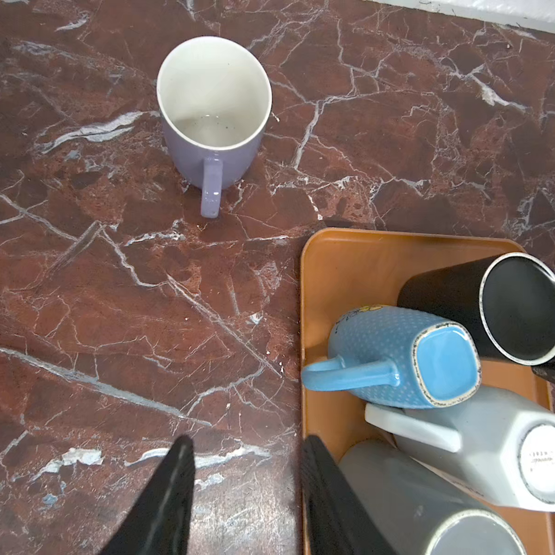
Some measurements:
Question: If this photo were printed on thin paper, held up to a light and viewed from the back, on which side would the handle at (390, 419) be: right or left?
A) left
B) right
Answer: A)

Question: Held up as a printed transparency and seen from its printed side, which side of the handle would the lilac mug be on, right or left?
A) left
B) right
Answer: A)

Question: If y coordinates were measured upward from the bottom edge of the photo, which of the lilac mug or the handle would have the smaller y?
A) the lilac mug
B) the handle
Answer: B)

